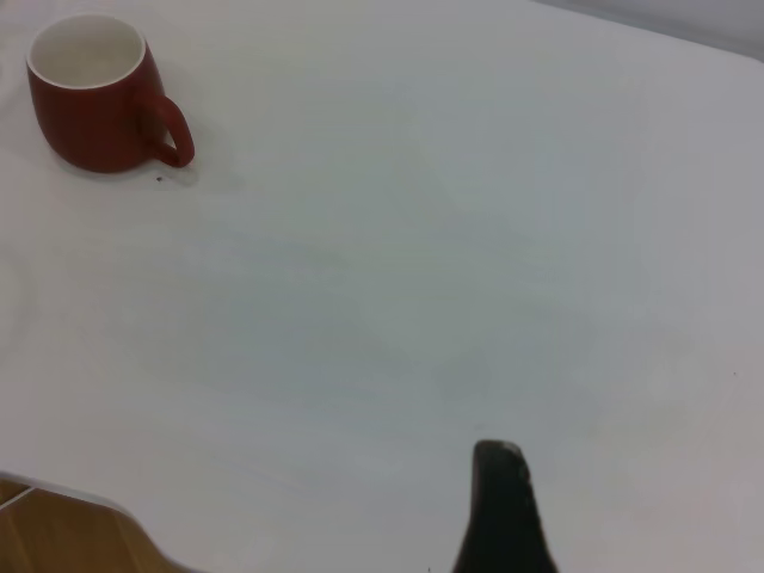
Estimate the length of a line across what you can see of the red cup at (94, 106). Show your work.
Actual span ≈ 9.4 cm
Endpoints: (43, 132), (159, 74)
Apparent span = sqrt((159 - 43)^2 + (132 - 74)^2) = 130 px
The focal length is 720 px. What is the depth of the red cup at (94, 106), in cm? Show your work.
Depth = focal length * actual span / apparent span = 720 * 9.4 / 130 = 52.1 cm
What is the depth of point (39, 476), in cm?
44.8
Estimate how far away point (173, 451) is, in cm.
46.3
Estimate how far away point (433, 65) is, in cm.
66.4
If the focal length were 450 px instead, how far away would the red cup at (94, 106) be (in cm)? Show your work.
Depth = focal length * actual span / apparent span = 450 * 9.4 / 130 = 32.5 cm
